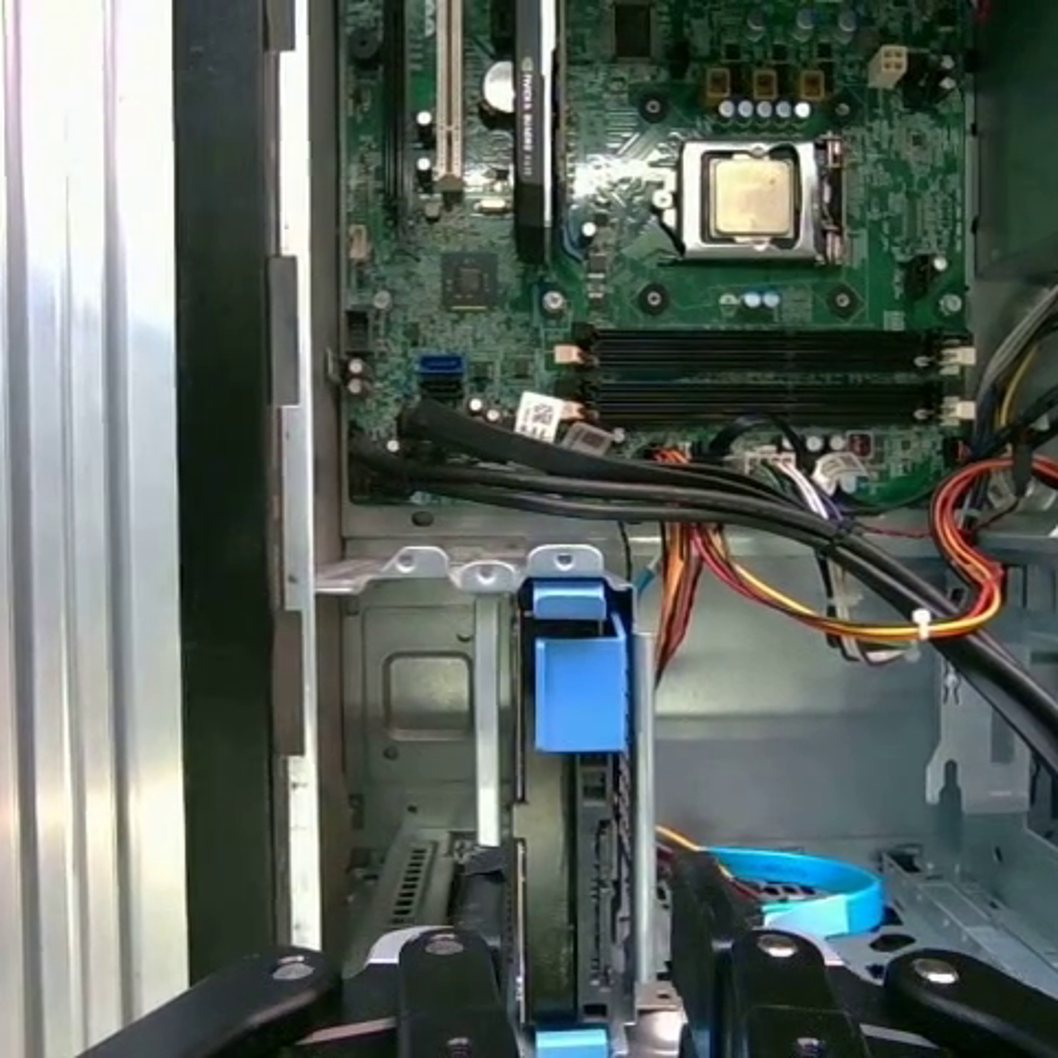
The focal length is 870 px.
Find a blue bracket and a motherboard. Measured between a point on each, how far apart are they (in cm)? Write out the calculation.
Blue bracket: pixel (583, 673), depth ≈ 20.0 cm
Motherboard: pixel (646, 221), depth ≈ 33.8 cm
Offset across the image ≈ 15.7 cm
Depth offset = 33.8 − 20.0 = 13.8 cm
Straight-line distance = √(offset across the image² + depth offset²) = √(15.7² + 13.8²) = 20.9 cm
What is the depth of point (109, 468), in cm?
35.1
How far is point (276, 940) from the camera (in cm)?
18.5
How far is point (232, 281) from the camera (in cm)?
17.8
